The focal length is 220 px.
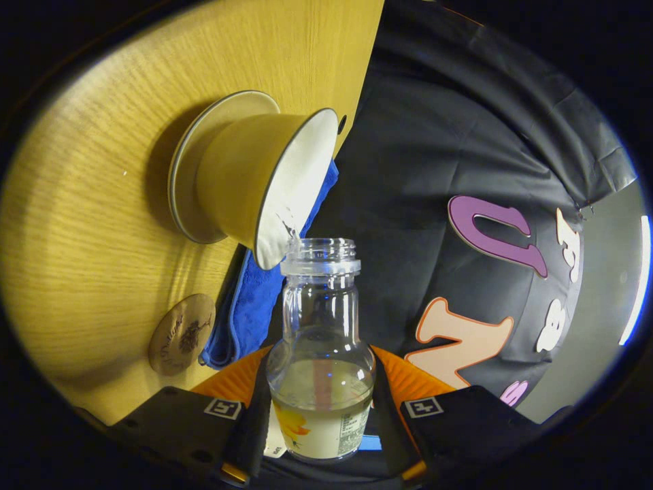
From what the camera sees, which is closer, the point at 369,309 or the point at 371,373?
the point at 371,373

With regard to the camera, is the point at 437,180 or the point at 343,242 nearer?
the point at 343,242

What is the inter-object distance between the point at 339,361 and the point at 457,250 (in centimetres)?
49.7

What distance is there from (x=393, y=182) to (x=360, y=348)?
1.731ft

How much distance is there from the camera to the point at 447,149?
1.783ft

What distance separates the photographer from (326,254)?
0.093m

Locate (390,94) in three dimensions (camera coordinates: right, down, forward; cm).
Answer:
(19.9, -53.6, 49.8)

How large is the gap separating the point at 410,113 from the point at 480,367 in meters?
0.871

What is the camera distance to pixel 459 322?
16.05 inches

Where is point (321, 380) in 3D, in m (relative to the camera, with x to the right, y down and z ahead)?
(-0.002, 0.070, 0.080)

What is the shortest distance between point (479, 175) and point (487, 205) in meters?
0.129

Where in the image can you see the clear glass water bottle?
[322,354]

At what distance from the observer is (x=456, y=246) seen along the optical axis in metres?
0.468

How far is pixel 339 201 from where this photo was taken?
0.534m

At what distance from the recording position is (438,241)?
478mm

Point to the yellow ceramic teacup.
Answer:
[241,180]

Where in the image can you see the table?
[92, 204]

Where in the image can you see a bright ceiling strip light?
[644, 279]

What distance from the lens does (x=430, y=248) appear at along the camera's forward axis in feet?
1.564

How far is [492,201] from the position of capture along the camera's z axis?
0.507 meters

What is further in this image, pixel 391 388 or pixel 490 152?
pixel 490 152
